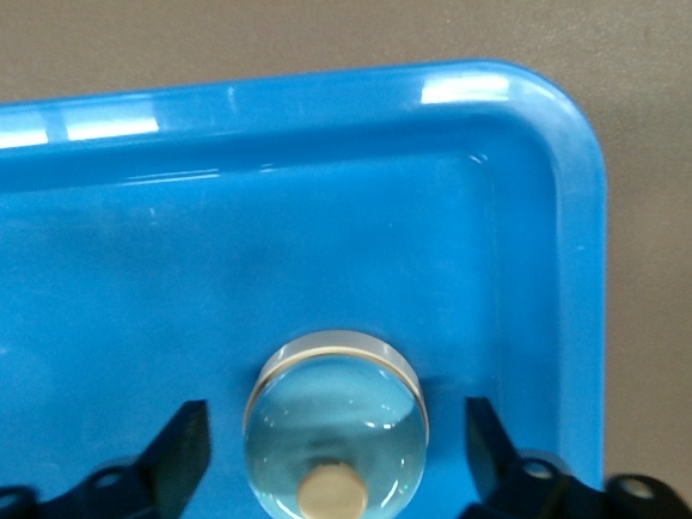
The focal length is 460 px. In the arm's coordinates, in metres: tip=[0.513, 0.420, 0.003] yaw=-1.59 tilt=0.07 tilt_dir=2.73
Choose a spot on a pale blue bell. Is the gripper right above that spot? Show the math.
Pale blue bell: at (337, 431)
Where the gripper would land: (336, 409)
Gap right in the image ~ 0.003 m
Gap up in the image ~ 0.011 m (measured parallel to the ground, though from here the point appears below the landing spot)
Image right, in the arm's axes = (cos(yaw), sin(yaw)) = (cos(-1.59), sin(-1.59)) = (-0.019, -1.000)
Image up, in the arm's axes = (-sin(yaw), cos(yaw)) = (1.000, -0.019)
Move = gap right * image right + gap up * image up = 0.003 * (-0.019, -1.000) + 0.011 * (1.000, -0.019) = (0.011, -0.003) m
New position = tip + move = (0.513, 0.420) + (0.011, -0.003) = (0.524, 0.417) m
Distance to move = sqrt(0.011**2 + (-0.003)**2) = 0.011 m
Lined up (within 0.02 m)? 0.011 < 0.02, so yes
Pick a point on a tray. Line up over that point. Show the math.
Tray: at (342, 202)
Where the gripper would land: (336, 409)
Gap right in the image ~ 0.003 m
Gap up in the image ~ 0.073 m
Image right, in the arm's axes = (cos(yaw), sin(yaw)) = (cos(-1.59), sin(-1.59)) = (-0.019, -1.000)
Image up, in the arm's axes = (-sin(yaw), cos(yaw)) = (1.000, -0.019)
Move = gap right * image right + gap up * image up = 0.003 * (-0.019, -1.000) + 0.073 * (1.000, -0.019) = (0.073, -0.004) m
New position = tip + move = (0.513, 0.420) + (0.073, -0.004) = (0.586, 0.416) m
Distance to move = sqrt(0.073**2 + (-0.004)**2) = 0.073 m
Lined up to begin with (within 0.02 m)? 0.073 >= 0.02, so no
